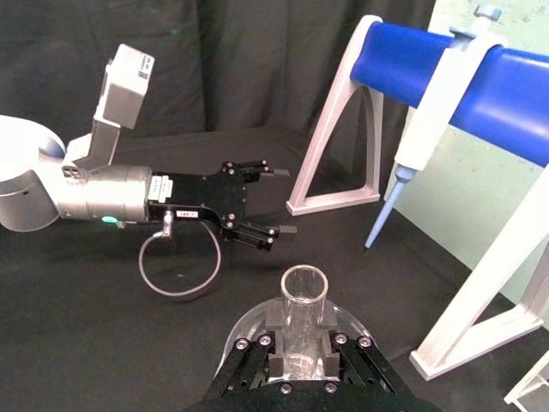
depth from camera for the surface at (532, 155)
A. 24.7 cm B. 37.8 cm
A

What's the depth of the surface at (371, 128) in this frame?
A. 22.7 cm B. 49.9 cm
B

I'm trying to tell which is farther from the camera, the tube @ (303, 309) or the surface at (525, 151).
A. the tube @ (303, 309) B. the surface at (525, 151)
B

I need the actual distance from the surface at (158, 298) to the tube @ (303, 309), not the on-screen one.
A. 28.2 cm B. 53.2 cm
A

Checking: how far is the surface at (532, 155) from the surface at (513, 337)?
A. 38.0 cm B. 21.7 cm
B

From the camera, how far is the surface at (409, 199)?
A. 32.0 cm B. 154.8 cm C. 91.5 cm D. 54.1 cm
C

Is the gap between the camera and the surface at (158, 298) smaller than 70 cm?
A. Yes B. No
A

